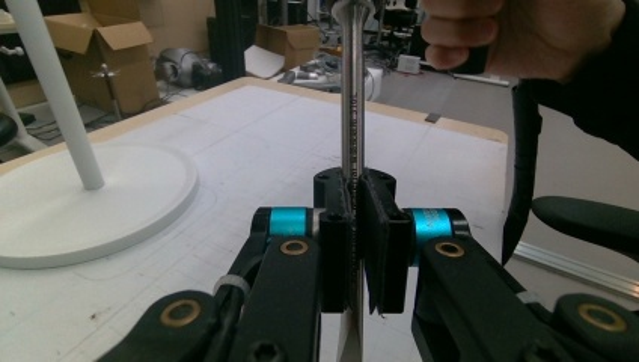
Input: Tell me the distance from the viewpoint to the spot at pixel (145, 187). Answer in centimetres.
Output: 34.9cm
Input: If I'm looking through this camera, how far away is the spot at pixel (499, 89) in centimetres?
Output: 295.9cm
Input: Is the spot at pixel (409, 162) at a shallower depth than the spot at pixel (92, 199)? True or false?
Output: False
